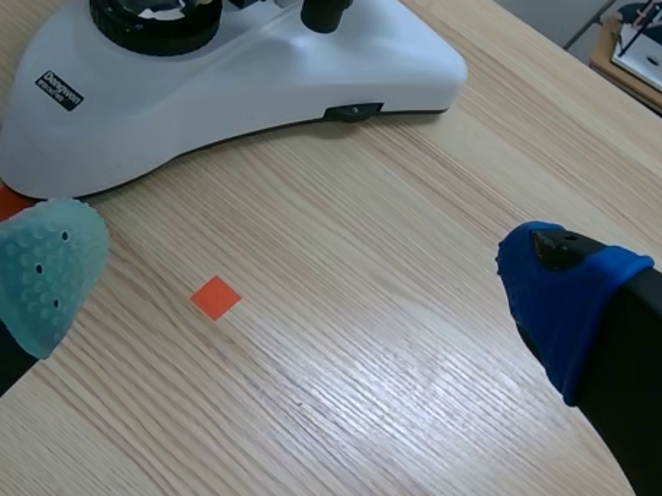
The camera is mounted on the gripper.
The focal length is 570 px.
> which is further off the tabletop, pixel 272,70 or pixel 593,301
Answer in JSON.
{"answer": "pixel 593,301"}
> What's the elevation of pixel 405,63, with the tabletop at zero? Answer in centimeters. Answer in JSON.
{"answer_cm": 4.7}
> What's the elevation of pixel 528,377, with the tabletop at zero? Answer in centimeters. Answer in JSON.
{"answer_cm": 0.0}
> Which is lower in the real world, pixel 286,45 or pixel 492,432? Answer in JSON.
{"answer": "pixel 492,432"}
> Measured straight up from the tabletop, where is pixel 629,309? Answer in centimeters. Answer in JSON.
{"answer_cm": 22.2}
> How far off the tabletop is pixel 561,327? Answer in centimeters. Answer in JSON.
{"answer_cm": 20.6}
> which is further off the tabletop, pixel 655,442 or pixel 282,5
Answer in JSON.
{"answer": "pixel 655,442"}
